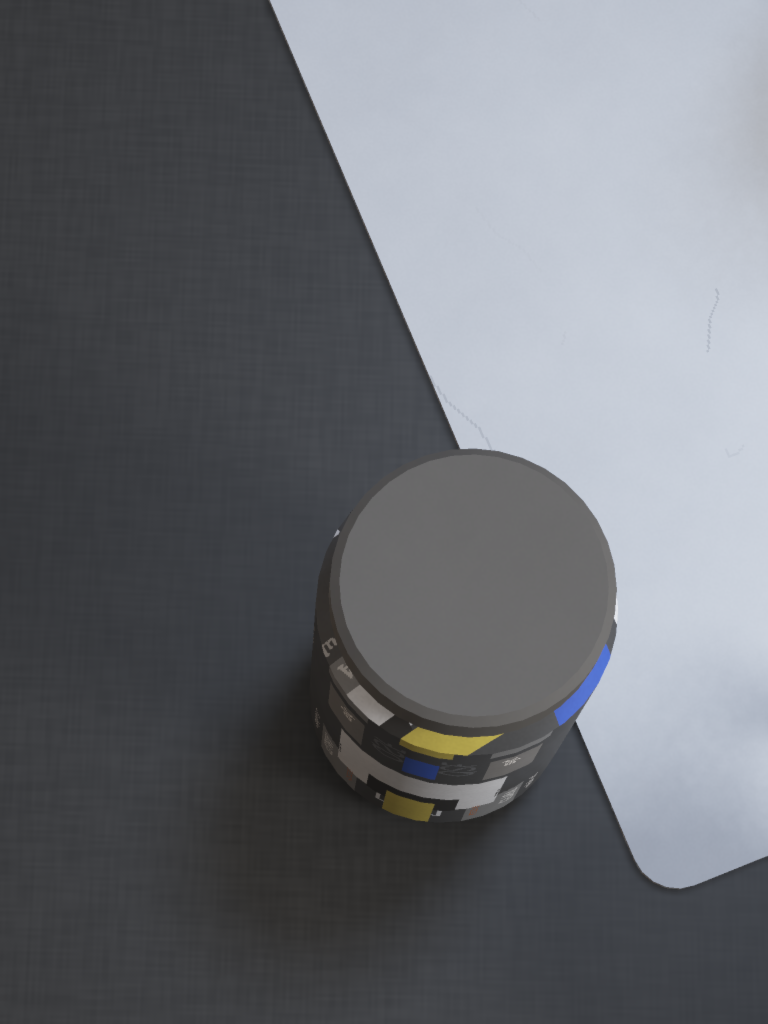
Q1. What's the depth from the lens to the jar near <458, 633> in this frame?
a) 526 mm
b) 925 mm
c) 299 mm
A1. a)

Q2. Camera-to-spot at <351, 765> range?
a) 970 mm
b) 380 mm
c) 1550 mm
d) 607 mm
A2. d)

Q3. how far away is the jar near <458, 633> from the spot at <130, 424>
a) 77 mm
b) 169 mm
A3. b)

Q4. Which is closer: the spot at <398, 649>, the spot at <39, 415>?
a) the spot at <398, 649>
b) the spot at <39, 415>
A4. a)

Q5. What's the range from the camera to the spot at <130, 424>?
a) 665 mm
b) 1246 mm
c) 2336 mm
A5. a)

